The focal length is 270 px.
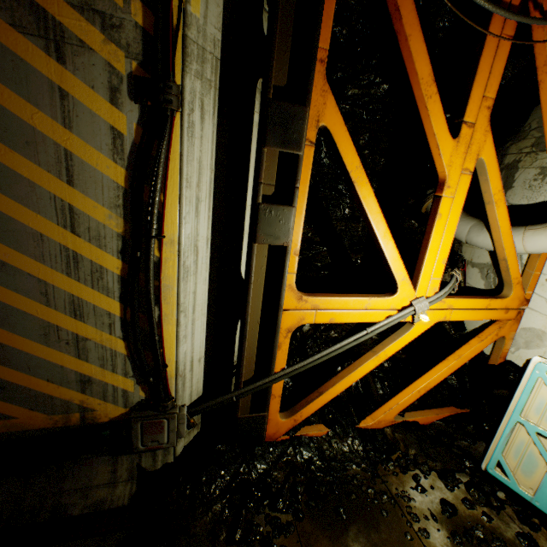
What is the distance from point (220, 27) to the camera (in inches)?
109

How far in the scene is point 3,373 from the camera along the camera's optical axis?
9.62ft

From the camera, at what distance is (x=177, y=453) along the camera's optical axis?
3.84m

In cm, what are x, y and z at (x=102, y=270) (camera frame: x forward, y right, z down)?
(289, -181, -3)

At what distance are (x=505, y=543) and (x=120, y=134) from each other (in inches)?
255

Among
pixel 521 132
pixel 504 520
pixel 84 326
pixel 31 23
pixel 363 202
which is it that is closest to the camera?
pixel 31 23

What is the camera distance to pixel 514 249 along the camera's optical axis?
14.5 ft

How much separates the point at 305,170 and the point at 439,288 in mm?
5359

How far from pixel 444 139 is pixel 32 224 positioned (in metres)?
4.76

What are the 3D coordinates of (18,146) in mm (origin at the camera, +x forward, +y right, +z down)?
(2414, -2252, -1120)

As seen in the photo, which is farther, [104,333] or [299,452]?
[299,452]

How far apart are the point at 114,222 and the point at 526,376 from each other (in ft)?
19.6

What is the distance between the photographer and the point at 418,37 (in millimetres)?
3057

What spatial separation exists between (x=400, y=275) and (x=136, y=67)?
3.91m

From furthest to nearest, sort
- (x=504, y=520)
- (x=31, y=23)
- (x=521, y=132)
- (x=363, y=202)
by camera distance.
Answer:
(x=521, y=132), (x=504, y=520), (x=363, y=202), (x=31, y=23)

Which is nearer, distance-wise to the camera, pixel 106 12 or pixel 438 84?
pixel 106 12

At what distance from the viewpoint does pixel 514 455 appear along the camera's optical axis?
13.3 feet

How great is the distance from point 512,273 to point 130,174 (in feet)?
19.1

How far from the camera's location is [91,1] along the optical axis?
7.42 ft

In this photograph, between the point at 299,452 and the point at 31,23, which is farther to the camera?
the point at 299,452

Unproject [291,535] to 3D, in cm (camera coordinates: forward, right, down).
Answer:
(329, 21, 315)

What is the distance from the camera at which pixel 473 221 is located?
197 inches

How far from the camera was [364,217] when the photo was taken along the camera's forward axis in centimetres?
366
